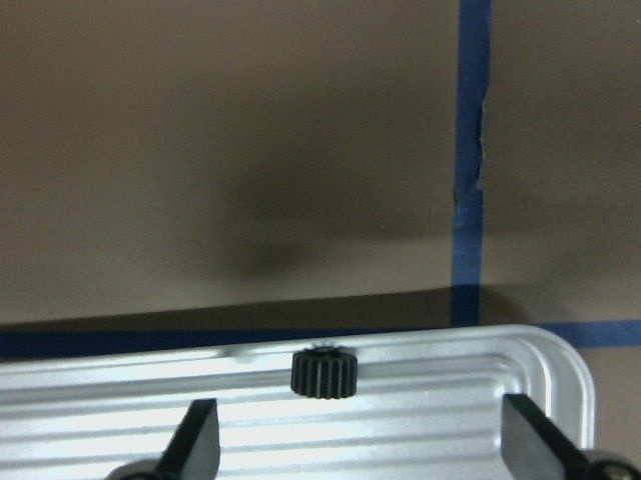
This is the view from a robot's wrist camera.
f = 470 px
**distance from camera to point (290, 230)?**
15.7 centimetres or so.

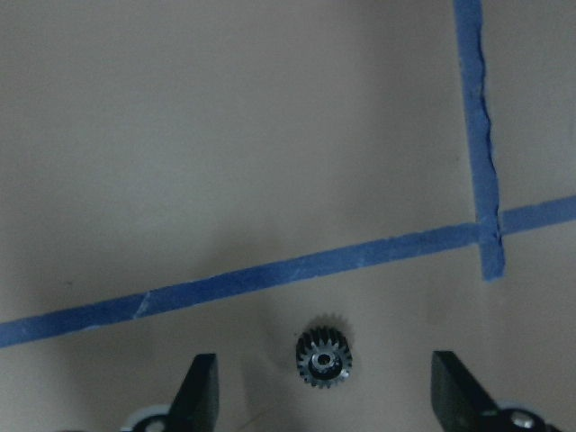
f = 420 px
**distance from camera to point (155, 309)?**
16.5 centimetres or so.

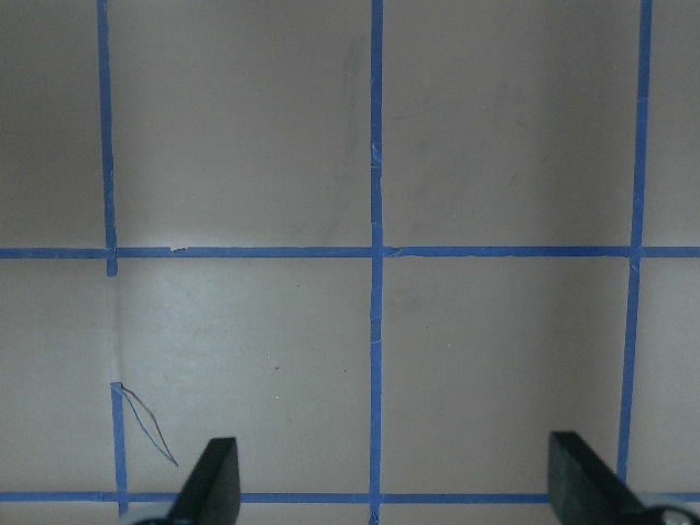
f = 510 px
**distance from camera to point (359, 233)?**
47.1 centimetres or so.

